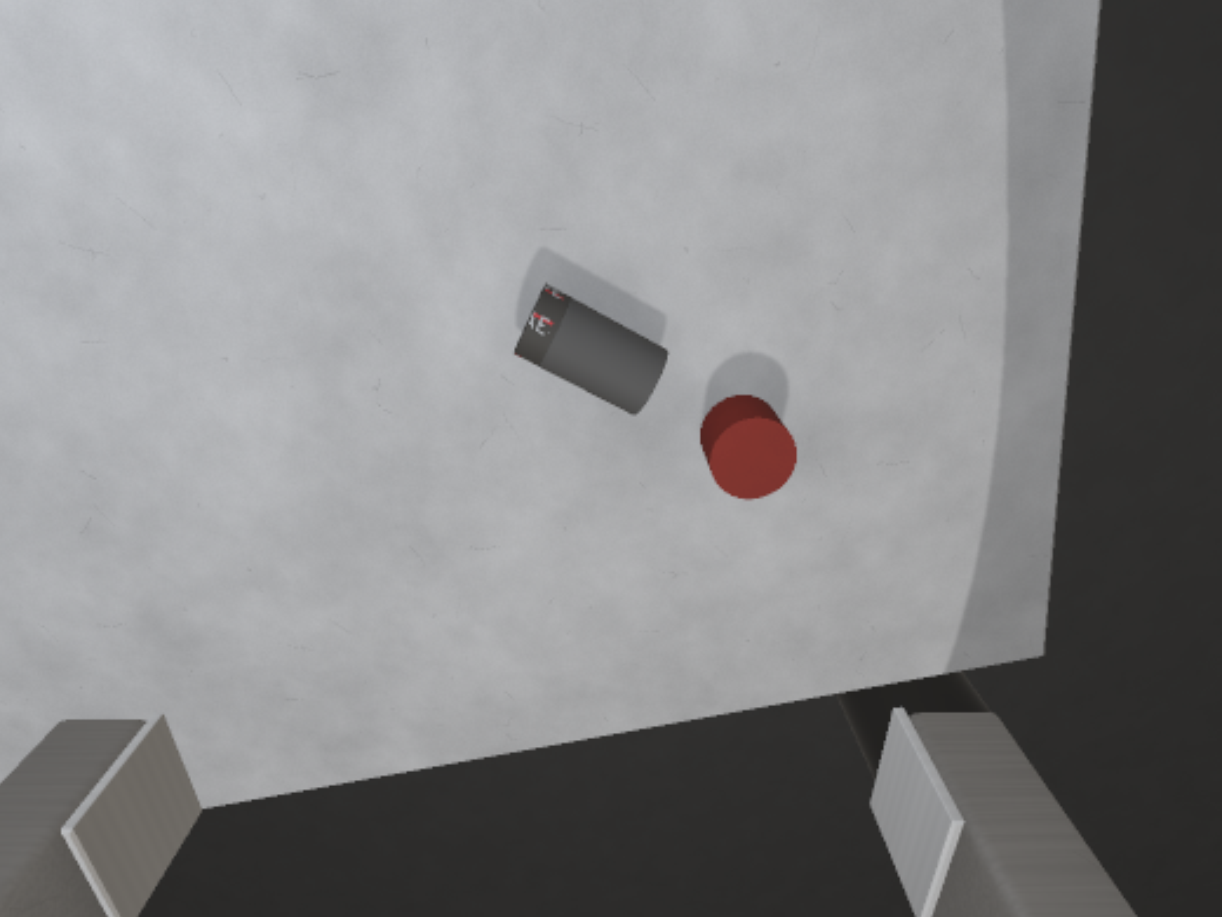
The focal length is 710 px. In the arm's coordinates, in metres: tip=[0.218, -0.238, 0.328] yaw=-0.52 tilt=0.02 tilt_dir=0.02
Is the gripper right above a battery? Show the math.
Battery: at (591, 351)
Where the gripper would land: (574, 346)
Offset right in the picture ≈ 0.007 m
Offset up in the picture ≈ -0.003 m
Picture right, in the arm's axes = (cos(yaw), sin(yaw)) = (cos(-0.52), sin(-0.52)) = (0.868, -0.497)
Picture up, in the arm's axes = (-sin(yaw), cos(yaw)) = (0.497, 0.868)
Move = offset right × picture right + offset up × picture up = 0.007 × (0.868, -0.497) + (-0.003) × (0.497, 0.868) = (0.005, -0.006) m
Target = tip + move = (0.218, -0.238) + (0.005, -0.006) = (0.223, -0.244) m
Distance to move = √(0.005² + (-0.006)²) = 0.008 m
Lined up (within 0.02 m)? 0.008 < 0.02, so yes
